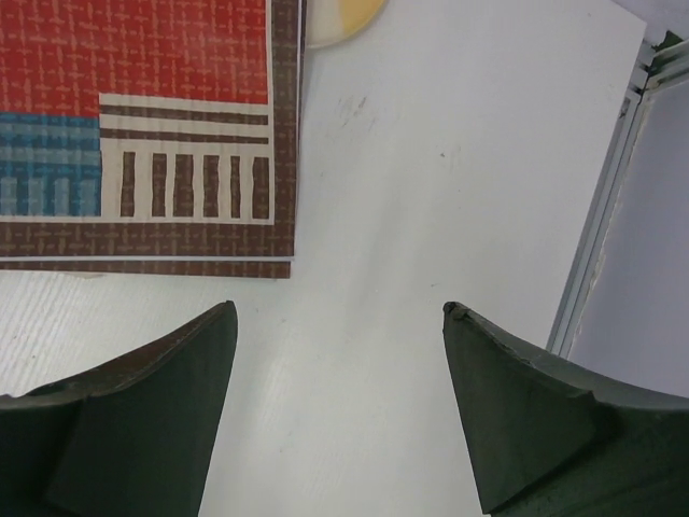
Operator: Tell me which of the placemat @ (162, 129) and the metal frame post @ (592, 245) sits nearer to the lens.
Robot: The placemat.
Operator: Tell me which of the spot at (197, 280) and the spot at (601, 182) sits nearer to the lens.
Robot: The spot at (197, 280).
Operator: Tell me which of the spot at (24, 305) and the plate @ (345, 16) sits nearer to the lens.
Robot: The spot at (24, 305).
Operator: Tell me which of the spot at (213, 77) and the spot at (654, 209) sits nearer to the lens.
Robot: The spot at (213, 77).
